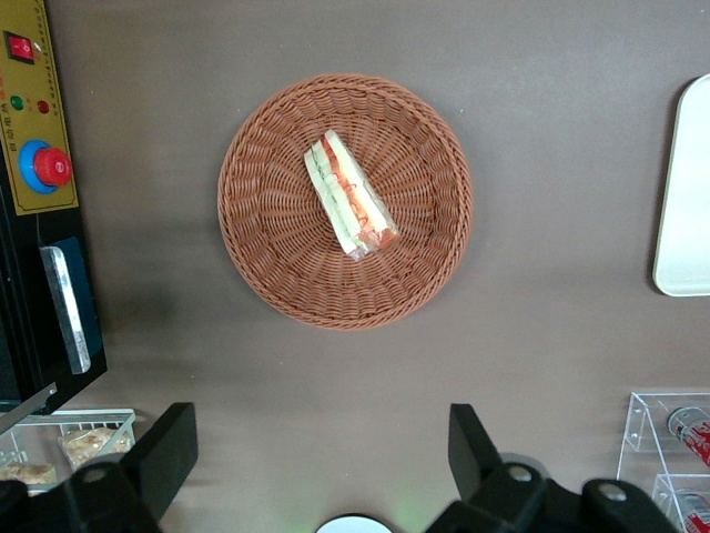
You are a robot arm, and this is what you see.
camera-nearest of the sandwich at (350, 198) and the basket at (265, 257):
the sandwich
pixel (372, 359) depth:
60.2 cm
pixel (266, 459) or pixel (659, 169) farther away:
pixel (266, 459)
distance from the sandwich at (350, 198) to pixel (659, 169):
37.8 cm
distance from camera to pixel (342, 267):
55.3 cm
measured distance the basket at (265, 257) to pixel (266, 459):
32.7 cm
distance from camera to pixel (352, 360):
60.4 cm
